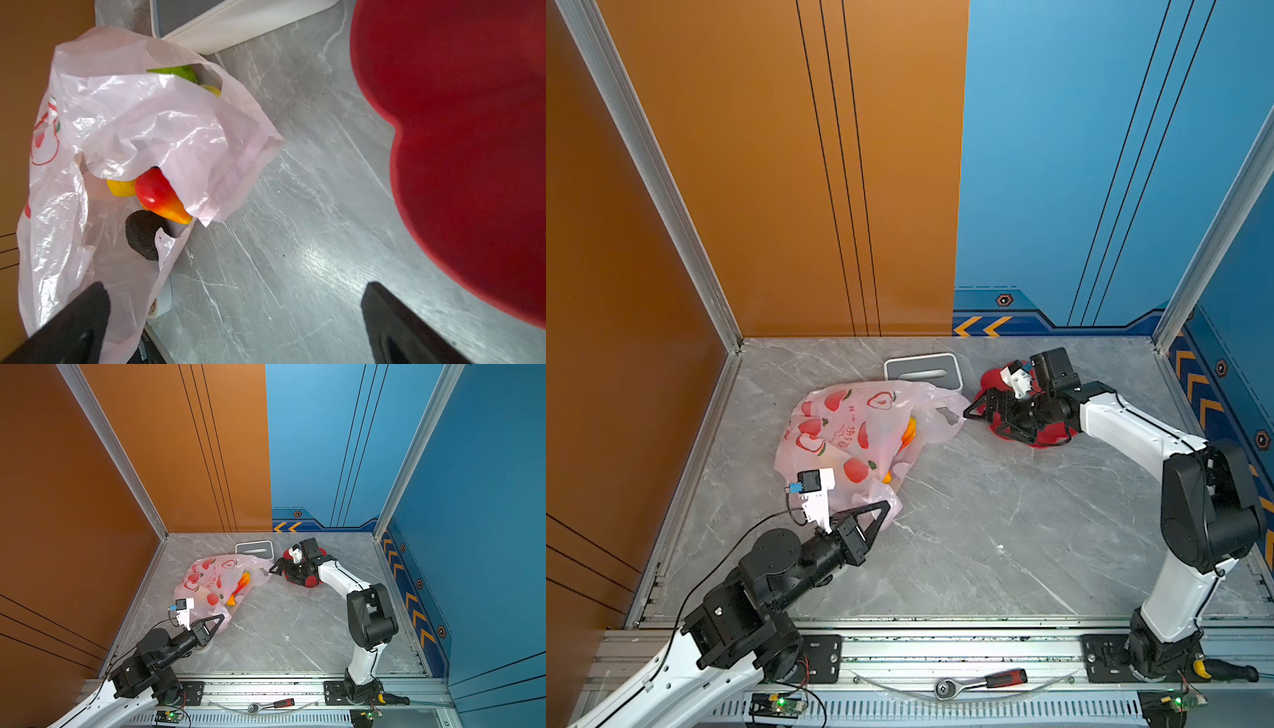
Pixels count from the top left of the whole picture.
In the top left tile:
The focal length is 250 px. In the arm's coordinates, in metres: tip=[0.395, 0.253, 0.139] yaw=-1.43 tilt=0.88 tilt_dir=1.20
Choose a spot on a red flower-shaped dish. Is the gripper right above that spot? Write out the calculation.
Red flower-shaped dish: at (491, 129)
Going straight down, the gripper lands at: (362, 216)
Offset right in the picture ≈ 0.063 m
Offset up in the picture ≈ 0.058 m
Picture right, in the arm's axes = (cos(yaw), sin(yaw)) = (cos(-1.43), sin(-1.43)) = (0.140, -0.990)
Picture up, in the arm's axes = (-sin(yaw), cos(yaw)) = (0.990, 0.140)
Move = offset right × picture right + offset up × picture up = 0.063 × (0.140, -0.990) + 0.058 × (0.990, 0.140) = (0.066, -0.054) m
New position = tip + move = (0.395, 0.253) + (0.066, -0.054) = (0.461, 0.199) m
Distance to move = √(0.066² + (-0.054)²) = 0.085 m
Lined up (within 0.02 m)? 0.085 ≥ 0.02, so no
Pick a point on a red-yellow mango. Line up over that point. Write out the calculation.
Red-yellow mango: at (160, 198)
Going straight down, the gripper lands at: (362, 216)
Offset right in the picture ≈ -0.201 m
Offset up in the picture ≈ -0.014 m, ignoring height (the point only appears above the landing spot because of the viewpoint)
Picture right, in the arm's axes = (cos(yaw), sin(yaw)) = (cos(-1.43), sin(-1.43)) = (0.140, -0.990)
Picture up, in the arm's axes = (-sin(yaw), cos(yaw)) = (0.990, 0.140)
Move = offset right × picture right + offset up × picture up = -0.201 × (0.140, -0.990) + (-0.014) × (0.990, 0.140) = (-0.042, 0.197) m
New position = tip + move = (0.395, 0.253) + (-0.042, 0.197) = (0.353, 0.450) m
Distance to move = √((-0.042)² + 0.197²) = 0.201 m
Lined up before moving (within 0.02 m)? 0.201 ≥ 0.02, so no
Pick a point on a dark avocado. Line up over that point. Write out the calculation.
Dark avocado: at (142, 236)
Going straight down, the gripper lands at: (362, 216)
Offset right in the picture ≈ -0.278 m
Offset up in the picture ≈ -0.081 m
Picture right, in the arm's axes = (cos(yaw), sin(yaw)) = (cos(-1.43), sin(-1.43)) = (0.140, -0.990)
Picture up, in the arm's axes = (-sin(yaw), cos(yaw)) = (0.990, 0.140)
Move = offset right × picture right + offset up × picture up = -0.278 × (0.140, -0.990) + (-0.081) × (0.990, 0.140) = (-0.119, 0.264) m
New position = tip + move = (0.395, 0.253) + (-0.119, 0.264) = (0.276, 0.517) m
Distance to move = √((-0.119)² + 0.264²) = 0.290 m
Lined up before moving (within 0.02 m)? 0.290 ≥ 0.02, so no
